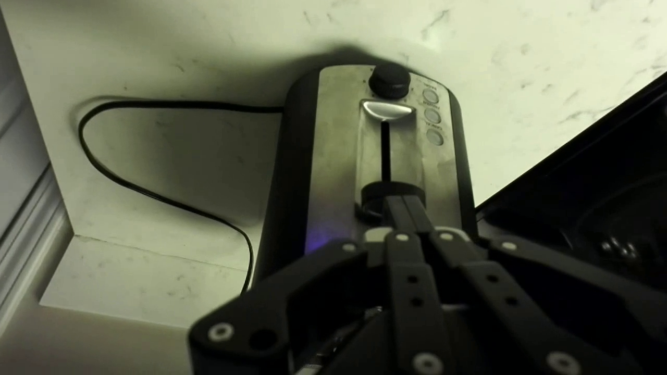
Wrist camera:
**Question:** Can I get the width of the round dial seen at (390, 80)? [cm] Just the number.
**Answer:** 2.8

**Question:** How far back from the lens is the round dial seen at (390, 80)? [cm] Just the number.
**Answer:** 26.8

